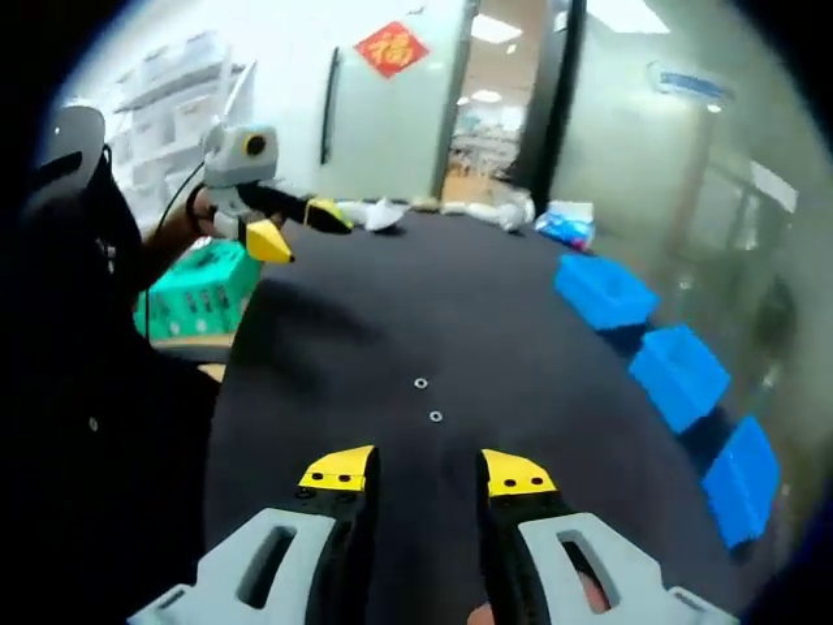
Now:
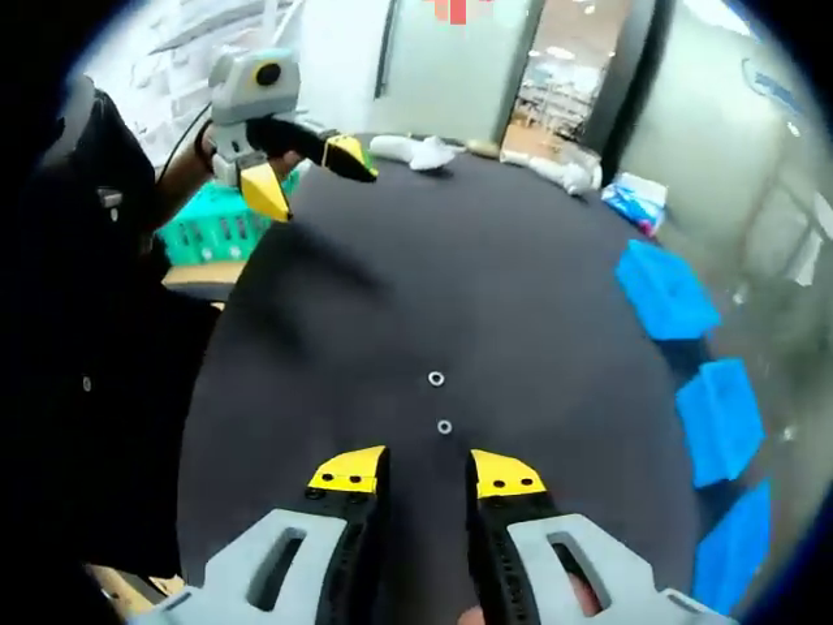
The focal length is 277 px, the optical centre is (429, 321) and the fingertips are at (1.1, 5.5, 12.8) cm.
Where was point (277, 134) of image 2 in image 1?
[264, 198]
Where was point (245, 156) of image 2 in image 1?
[246, 213]
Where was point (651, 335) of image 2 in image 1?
[594, 327]
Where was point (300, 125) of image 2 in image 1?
[280, 191]
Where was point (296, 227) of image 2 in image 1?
[282, 281]
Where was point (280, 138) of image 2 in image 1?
[266, 201]
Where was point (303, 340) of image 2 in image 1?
[305, 366]
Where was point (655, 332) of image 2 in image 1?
[598, 324]
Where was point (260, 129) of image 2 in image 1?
[249, 193]
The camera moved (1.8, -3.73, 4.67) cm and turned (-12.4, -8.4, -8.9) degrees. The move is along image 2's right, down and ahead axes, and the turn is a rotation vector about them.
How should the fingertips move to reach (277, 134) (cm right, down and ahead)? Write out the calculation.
In image 1: (264, 198)
Lens distortion: too large to triangulate
Depth by eye ≈ 16.5 cm
Right of the camera ≈ -12.7 cm
Down from the camera ≈ -15.6 cm
From the fingertips = (right, down, depth) - fingertips = (-12.7, -15.6, 16.5) - (1.1, 5.5, 12.8) = (-13.8, -21.1, 3.7) cm
Would closing now pinch that exact spot? no
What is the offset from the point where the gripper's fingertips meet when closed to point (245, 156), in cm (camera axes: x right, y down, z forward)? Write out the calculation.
In image 1: (246, 213)
Lens distortion: too large to triangulate
Depth by eye ≈ 13.5 cm
Right of the camera ≈ -12.9 cm
Down from the camera ≈ -11.5 cm
From the fingertips = (right, down, depth) - fingertips = (-12.9, -11.5, 13.5) - (1.1, 5.5, 12.8) = (-14.0, -17.0, 0.7) cm
Would closing now pinch that exact spot? no
